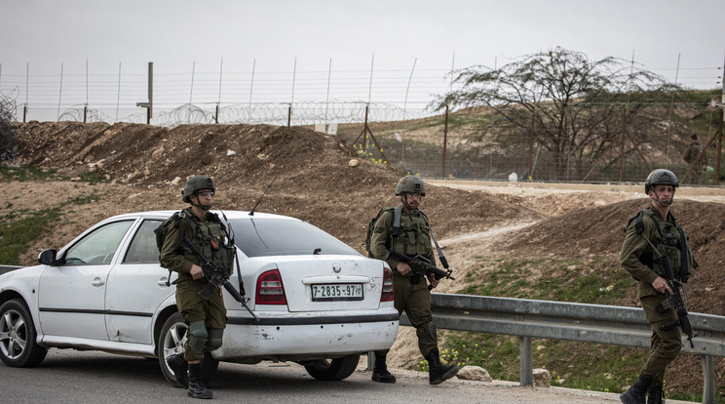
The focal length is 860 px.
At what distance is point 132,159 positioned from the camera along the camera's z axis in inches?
1134

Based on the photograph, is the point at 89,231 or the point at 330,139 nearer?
the point at 89,231

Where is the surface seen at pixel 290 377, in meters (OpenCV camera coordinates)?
(-0.70, 1.71, 8.35)

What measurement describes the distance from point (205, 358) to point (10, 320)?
2820mm

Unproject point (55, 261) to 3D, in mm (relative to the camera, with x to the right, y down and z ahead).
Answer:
(-2930, 562, 8164)

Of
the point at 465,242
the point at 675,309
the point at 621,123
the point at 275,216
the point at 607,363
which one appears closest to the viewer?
the point at 675,309

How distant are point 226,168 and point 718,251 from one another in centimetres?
1710

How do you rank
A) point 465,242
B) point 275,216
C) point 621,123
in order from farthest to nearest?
1. point 621,123
2. point 465,242
3. point 275,216

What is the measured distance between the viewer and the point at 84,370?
845 centimetres

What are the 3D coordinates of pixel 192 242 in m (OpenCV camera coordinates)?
(-1.34, 0.32, 6.73)

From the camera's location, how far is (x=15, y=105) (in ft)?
109

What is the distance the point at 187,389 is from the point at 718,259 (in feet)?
26.2

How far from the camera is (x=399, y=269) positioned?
311 inches

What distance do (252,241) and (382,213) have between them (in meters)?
1.46

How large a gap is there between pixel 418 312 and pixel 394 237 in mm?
730

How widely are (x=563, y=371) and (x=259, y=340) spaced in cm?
517

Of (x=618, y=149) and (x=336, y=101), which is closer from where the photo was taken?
(x=618, y=149)

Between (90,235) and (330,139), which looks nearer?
(90,235)

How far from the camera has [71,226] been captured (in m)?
22.4

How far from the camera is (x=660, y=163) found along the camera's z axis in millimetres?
25781

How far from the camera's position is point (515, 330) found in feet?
26.0

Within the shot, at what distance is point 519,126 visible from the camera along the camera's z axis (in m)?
29.1

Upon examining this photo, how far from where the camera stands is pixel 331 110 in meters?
30.6
